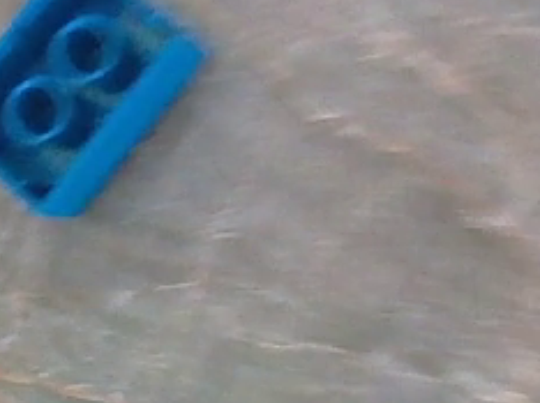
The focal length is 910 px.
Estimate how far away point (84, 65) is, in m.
0.190
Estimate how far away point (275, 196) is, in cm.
19.8
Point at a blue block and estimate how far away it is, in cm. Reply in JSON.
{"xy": [86, 70], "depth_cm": 19.0}
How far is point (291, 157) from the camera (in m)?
0.198
